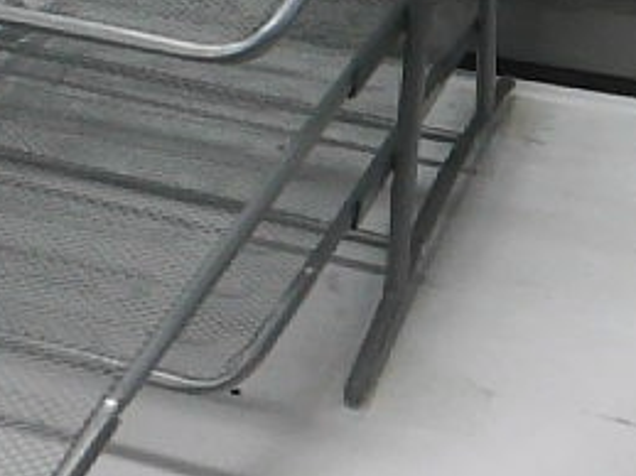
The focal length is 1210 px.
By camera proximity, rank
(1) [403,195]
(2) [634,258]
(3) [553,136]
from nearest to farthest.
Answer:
1. (1) [403,195]
2. (2) [634,258]
3. (3) [553,136]

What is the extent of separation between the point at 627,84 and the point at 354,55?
284 mm

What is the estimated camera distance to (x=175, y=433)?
0.47 metres

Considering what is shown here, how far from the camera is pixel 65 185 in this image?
59.8 cm

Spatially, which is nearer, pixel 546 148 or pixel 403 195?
pixel 403 195

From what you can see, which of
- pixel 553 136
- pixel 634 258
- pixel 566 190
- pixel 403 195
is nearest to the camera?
pixel 403 195

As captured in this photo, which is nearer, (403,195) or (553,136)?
(403,195)

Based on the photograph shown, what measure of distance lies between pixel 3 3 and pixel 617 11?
0.38 m

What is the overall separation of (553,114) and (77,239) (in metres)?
0.28

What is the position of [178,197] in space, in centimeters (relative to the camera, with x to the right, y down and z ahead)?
(-6.7, -1.9, 58.7)

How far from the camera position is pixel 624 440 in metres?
0.47

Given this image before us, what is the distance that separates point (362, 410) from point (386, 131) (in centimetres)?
12.9

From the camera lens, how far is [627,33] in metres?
0.68

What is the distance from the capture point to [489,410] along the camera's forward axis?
0.48 m

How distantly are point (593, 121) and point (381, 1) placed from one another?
0.756ft

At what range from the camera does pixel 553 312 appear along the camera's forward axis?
53.4 cm

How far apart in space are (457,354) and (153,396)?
0.13m

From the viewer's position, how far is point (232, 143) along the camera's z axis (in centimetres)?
62.7

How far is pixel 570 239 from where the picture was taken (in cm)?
58.1

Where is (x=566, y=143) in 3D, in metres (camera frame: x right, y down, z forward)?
(0.134, -0.051, 0.652)

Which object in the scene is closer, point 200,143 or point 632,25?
point 200,143

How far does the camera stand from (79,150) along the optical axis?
618 millimetres

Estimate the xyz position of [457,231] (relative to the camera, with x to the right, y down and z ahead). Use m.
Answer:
(0.068, -0.003, 0.586)
